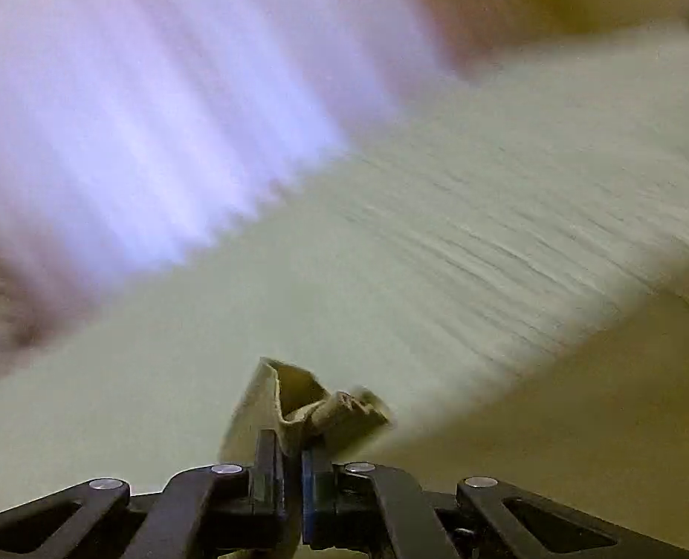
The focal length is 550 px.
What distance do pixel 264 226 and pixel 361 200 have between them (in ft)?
0.891

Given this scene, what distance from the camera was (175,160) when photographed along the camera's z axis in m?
1.696

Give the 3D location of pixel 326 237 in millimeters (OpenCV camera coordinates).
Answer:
(-25, -61, 805)

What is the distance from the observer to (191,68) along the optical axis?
1646 mm

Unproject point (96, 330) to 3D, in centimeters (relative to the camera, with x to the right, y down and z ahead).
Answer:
(-53.0, 10.7, 111.1)

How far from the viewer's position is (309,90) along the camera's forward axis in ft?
5.678

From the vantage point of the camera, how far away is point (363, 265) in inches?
25.14

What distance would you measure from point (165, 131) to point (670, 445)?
1722mm

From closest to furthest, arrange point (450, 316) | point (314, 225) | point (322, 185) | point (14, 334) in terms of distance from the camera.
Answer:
point (450, 316) < point (314, 225) < point (322, 185) < point (14, 334)

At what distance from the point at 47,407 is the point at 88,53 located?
1.255m

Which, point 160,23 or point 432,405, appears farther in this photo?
point 160,23

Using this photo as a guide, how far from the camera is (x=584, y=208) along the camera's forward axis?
471 mm

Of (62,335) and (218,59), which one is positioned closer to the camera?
(62,335)

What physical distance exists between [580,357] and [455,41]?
1707mm

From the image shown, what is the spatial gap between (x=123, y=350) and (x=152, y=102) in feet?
3.515

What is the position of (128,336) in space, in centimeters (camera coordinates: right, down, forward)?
(-37.6, 9.8, 91.7)

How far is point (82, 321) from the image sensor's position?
4.192ft

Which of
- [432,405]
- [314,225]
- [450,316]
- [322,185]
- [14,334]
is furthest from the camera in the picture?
[14,334]

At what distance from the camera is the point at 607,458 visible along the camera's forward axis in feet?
0.690

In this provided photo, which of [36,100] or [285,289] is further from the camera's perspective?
[36,100]

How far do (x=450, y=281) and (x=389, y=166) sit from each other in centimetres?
50.2

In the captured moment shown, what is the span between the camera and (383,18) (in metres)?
1.696

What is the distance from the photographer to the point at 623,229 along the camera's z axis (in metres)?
0.408
